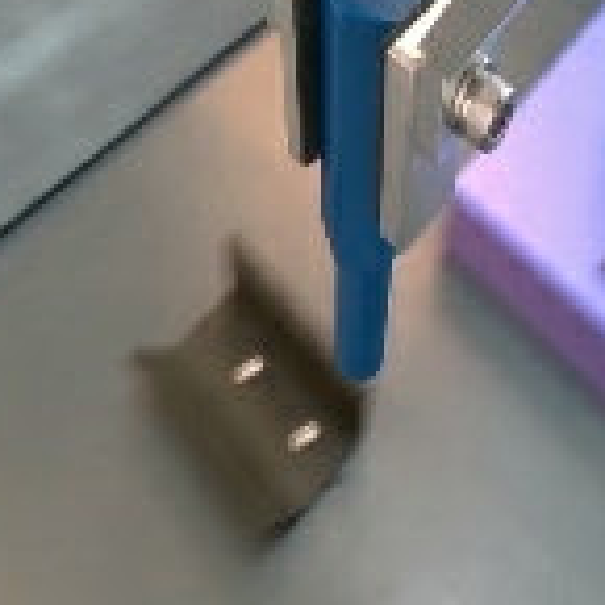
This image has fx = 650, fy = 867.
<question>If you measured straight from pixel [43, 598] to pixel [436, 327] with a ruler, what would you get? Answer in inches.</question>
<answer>roughly 10.7 inches</answer>
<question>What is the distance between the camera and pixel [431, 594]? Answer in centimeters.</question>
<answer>roughly 36.6 centimeters</answer>
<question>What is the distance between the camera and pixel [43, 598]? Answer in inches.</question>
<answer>roughly 14.6 inches</answer>
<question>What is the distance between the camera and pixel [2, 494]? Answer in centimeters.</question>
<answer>roughly 39.8 centimeters</answer>
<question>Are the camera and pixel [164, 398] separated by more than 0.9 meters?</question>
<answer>no</answer>
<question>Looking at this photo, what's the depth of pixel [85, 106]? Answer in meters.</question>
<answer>roughly 0.504 meters</answer>
